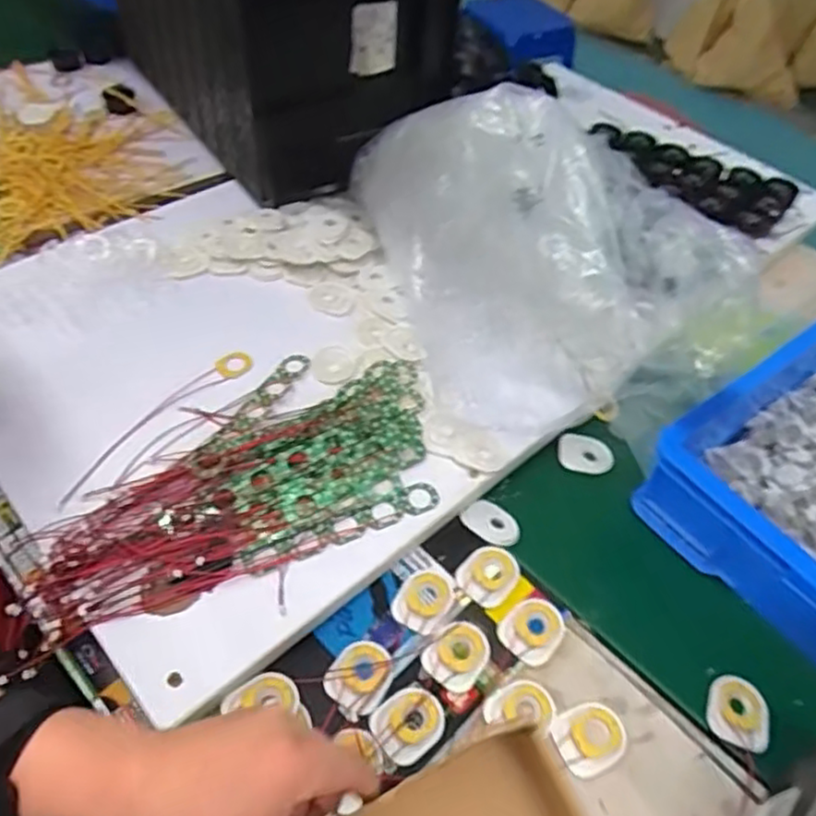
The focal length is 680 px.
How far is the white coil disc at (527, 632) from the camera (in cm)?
60.8
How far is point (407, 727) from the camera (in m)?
0.548
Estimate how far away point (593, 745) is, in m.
0.548
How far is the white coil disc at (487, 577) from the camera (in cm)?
63.2
